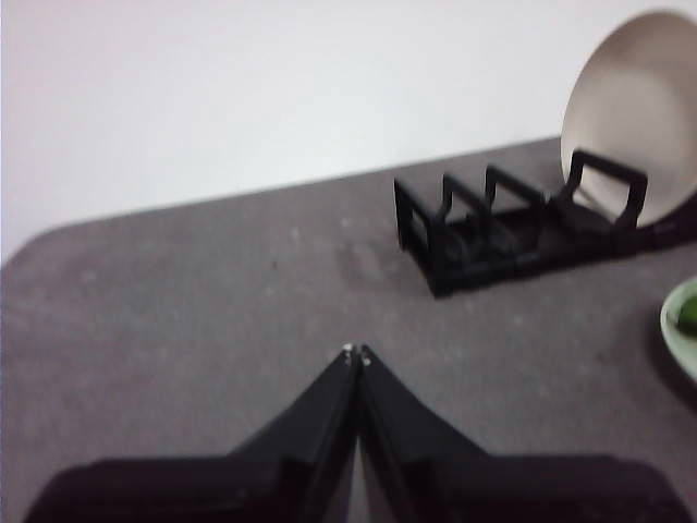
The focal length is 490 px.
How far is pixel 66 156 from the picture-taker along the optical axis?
0.71 meters

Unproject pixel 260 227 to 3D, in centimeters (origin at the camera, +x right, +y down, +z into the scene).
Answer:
(-12.5, -4.6, 64.2)

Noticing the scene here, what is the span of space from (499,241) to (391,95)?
15.34 inches

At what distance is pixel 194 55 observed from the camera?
691 millimetres

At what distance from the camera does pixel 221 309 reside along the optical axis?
47.2 cm

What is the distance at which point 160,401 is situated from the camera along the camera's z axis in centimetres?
36.7

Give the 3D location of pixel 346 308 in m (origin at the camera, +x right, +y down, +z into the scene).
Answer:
(-0.009, 0.042, 0.448)

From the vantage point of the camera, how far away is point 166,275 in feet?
1.81

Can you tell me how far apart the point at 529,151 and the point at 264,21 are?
17.67 inches

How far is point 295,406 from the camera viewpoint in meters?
0.10

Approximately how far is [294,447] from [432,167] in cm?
74.5

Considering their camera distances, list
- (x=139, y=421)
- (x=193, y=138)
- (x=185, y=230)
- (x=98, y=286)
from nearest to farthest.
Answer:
(x=139, y=421) → (x=98, y=286) → (x=185, y=230) → (x=193, y=138)

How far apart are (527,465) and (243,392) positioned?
0.33m

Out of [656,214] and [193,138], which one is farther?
[193,138]

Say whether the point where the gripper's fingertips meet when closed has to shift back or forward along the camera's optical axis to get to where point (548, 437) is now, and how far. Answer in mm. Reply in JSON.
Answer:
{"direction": "forward", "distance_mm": 173}

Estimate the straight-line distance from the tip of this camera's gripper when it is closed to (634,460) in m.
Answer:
0.23

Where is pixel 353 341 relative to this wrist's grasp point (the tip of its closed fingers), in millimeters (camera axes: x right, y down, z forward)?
(-4, 35, 280)

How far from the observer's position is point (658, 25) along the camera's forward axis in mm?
445

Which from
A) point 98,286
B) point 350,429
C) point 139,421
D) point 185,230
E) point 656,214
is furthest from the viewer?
point 185,230

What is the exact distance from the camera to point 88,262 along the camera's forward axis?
612 mm

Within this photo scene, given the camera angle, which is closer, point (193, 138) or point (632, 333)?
point (632, 333)

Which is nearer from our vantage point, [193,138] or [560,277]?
[560,277]

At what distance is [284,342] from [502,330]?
0.18 metres

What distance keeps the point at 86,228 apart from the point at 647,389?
0.72 meters

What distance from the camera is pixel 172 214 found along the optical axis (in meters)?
0.73

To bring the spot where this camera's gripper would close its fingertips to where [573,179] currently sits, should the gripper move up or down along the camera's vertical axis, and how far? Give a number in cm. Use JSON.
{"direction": "up", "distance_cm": 11.9}

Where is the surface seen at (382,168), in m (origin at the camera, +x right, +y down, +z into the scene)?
(0.043, -0.155, 0.817)
